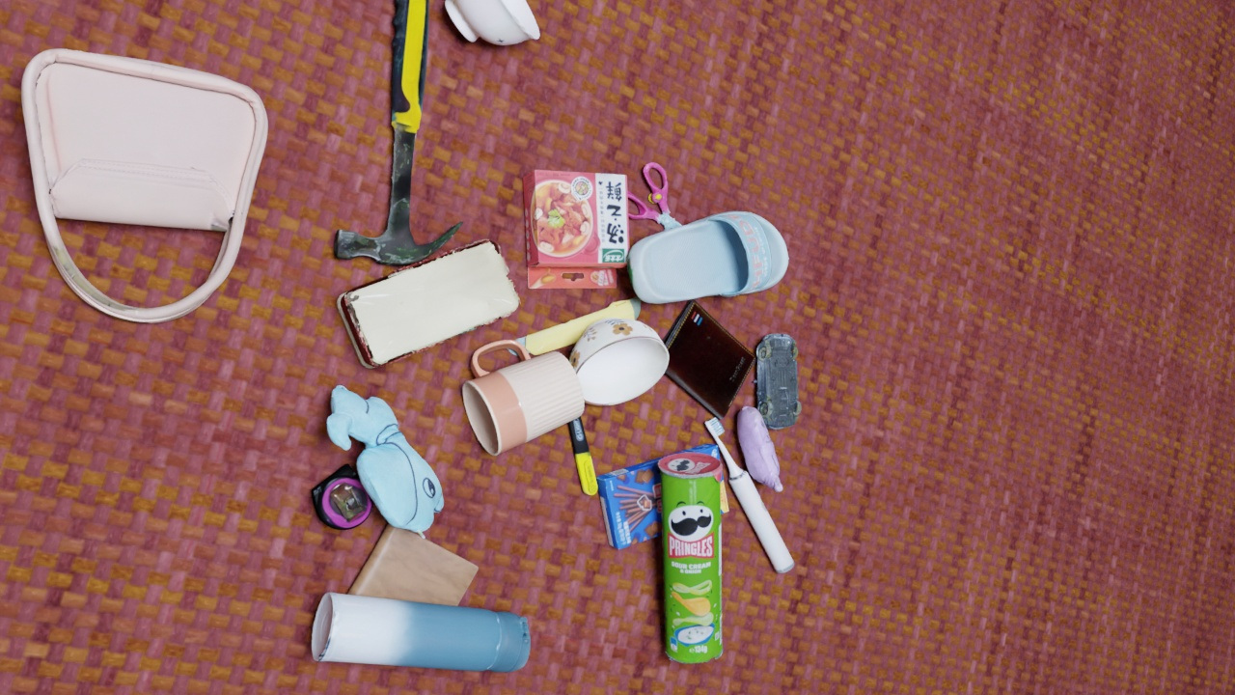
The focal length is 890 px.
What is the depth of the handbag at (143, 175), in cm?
80.1
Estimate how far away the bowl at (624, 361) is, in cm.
99.2
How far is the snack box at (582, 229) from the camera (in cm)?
99.6
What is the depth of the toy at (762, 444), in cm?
108.4
